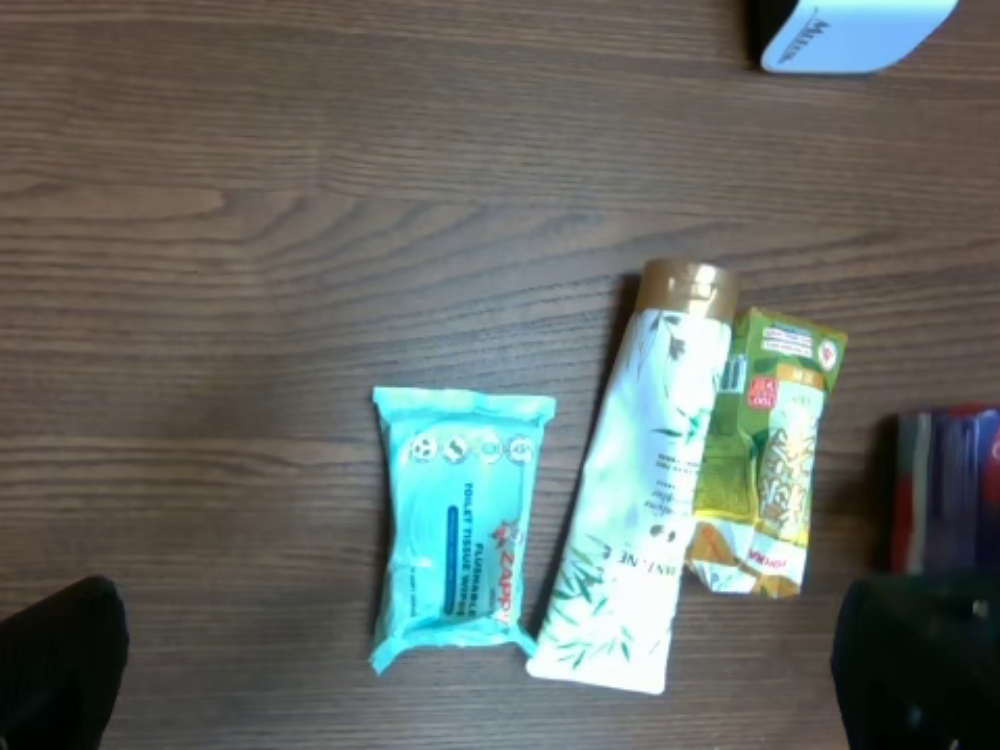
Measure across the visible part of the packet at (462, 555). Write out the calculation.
Physical size ≈ 11.6 cm
Opposite edges: (462, 645), (464, 393)
Apparent size = √((464 - 462)² + (645 - 393)²) = 252 px
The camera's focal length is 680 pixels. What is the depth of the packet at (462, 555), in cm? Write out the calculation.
Distance from the camera = focal length × physical size / apparent size = 680 × 11.6 / 252 = 31.3 cm
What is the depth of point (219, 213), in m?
0.334
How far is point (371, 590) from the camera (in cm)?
32.9
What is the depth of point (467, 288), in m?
0.349
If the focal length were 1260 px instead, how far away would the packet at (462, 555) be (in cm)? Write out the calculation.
Distance from the camera = focal length × physical size / apparent size = 1260 × 11.6 / 252 = 58.0 cm
